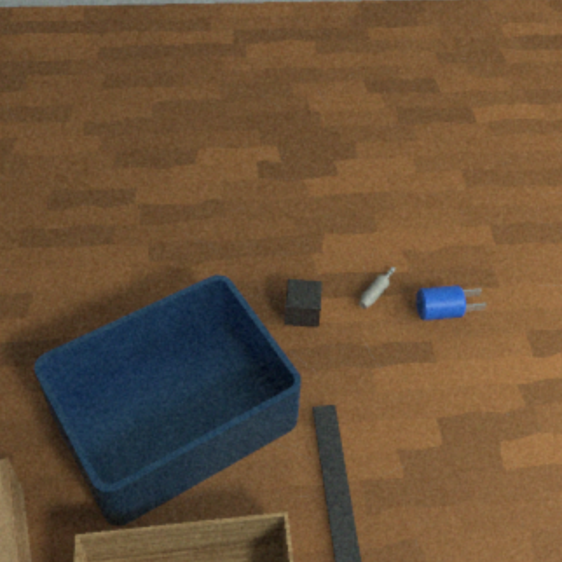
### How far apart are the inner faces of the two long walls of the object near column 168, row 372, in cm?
9

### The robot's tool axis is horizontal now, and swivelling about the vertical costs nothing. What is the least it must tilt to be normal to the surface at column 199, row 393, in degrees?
90

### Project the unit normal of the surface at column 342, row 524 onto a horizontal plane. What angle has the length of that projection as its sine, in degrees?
0

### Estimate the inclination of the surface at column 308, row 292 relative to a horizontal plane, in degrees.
0

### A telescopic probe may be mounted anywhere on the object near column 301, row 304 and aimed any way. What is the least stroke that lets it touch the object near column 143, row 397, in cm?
3

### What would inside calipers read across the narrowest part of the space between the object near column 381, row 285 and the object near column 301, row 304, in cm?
3

